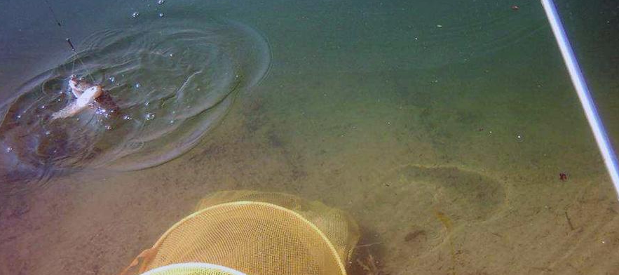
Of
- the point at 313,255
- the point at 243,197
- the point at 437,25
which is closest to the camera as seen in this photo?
the point at 313,255

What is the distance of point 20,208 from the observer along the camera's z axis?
3856 mm

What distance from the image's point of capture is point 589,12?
4.53m

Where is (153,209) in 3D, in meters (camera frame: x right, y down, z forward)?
(-1.14, 0.53, 3.77)

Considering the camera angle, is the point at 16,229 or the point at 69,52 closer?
the point at 16,229

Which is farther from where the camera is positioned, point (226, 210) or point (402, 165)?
point (402, 165)

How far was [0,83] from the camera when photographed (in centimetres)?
470

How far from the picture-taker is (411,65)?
4.43 meters

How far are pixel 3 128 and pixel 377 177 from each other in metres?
3.20

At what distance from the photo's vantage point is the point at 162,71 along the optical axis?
4778mm

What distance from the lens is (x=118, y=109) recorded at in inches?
177

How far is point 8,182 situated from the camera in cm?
401

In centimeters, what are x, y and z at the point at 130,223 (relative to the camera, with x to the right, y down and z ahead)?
(-129, 62, 371)

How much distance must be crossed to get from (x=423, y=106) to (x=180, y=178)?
200cm

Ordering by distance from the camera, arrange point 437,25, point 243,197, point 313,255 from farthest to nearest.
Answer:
point 437,25 → point 243,197 → point 313,255

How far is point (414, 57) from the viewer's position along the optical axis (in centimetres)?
449

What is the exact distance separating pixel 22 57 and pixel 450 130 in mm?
3981

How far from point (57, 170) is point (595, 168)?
13.2 feet

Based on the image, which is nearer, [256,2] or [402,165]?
[402,165]

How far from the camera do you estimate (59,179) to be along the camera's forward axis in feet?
13.1

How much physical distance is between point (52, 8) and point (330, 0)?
285 centimetres

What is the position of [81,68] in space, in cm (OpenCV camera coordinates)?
(-213, -65, 481)

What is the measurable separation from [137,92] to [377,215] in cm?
247
